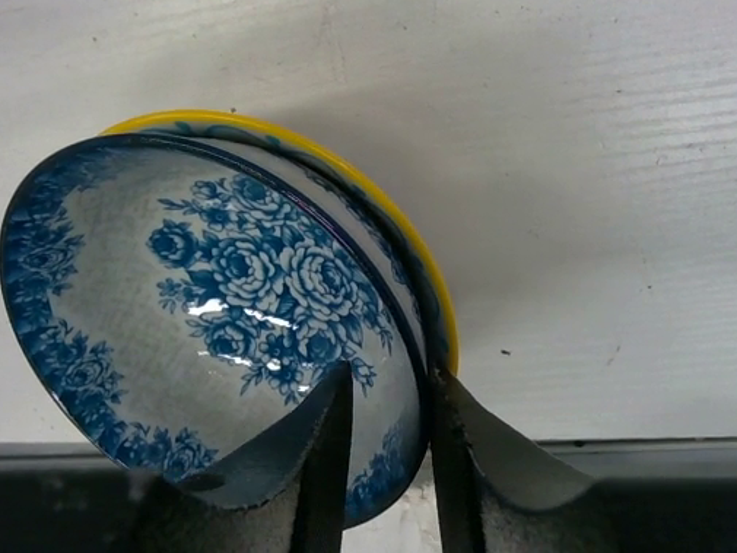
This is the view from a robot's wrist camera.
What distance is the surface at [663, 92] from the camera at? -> 6.0in.
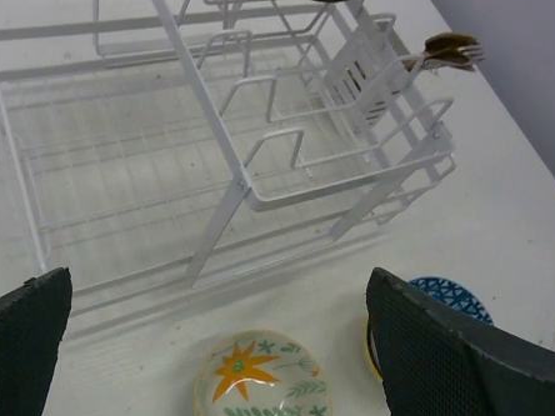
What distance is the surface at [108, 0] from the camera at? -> 24.7in.
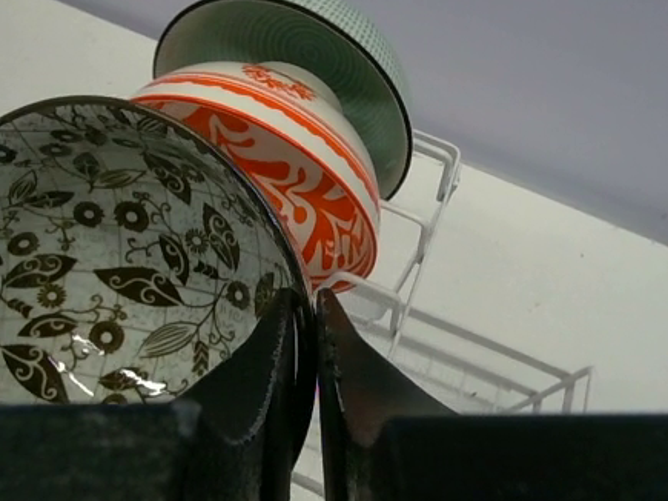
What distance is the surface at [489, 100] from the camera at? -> 21.7in.
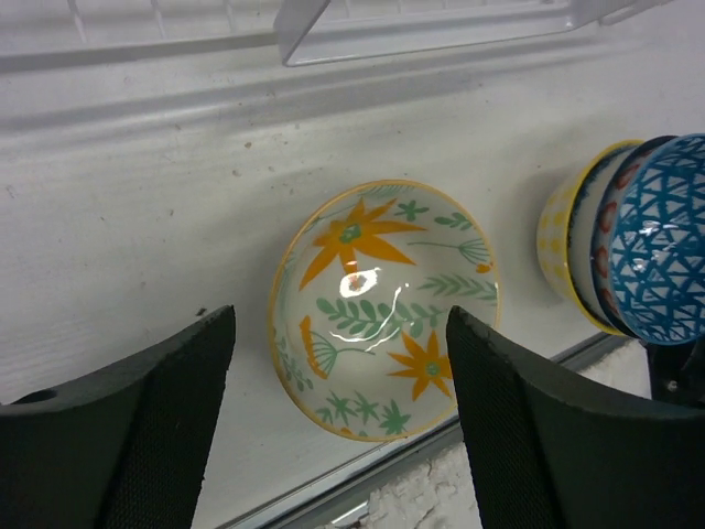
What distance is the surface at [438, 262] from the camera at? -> 9.2in.
